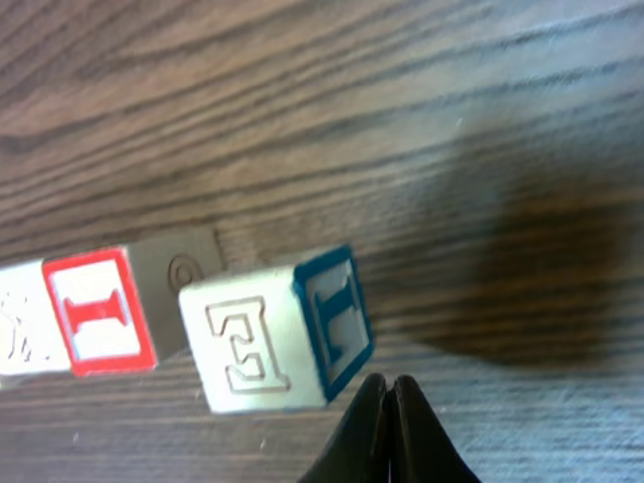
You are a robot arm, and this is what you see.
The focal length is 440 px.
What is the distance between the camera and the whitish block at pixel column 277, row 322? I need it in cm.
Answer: ~8.8cm
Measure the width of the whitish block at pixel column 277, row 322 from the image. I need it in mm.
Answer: ~40mm
